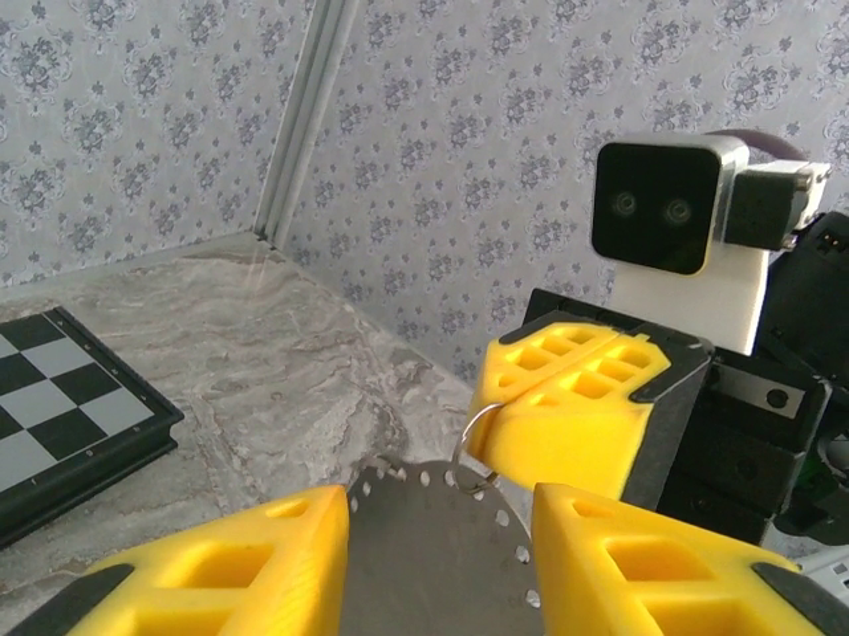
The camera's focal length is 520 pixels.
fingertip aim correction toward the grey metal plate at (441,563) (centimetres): right by 0.1 / down by 3.9
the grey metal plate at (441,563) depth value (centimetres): 12.9
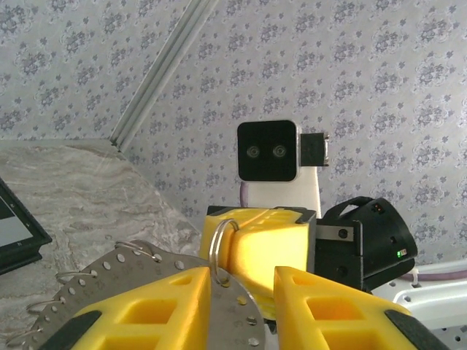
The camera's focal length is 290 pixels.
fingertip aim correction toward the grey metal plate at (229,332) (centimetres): left by 0.4 / down by 2.7
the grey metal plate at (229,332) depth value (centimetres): 10.6
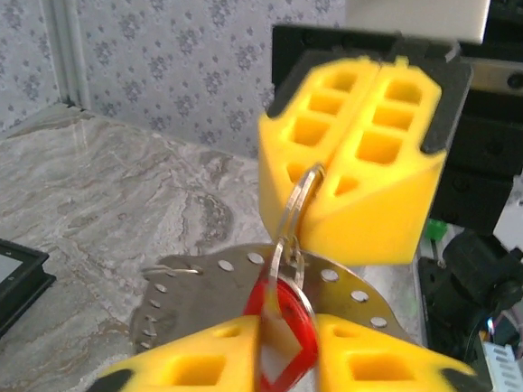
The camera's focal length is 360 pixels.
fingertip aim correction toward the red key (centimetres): right by 0.3 / up by 1.3
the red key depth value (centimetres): 8.1
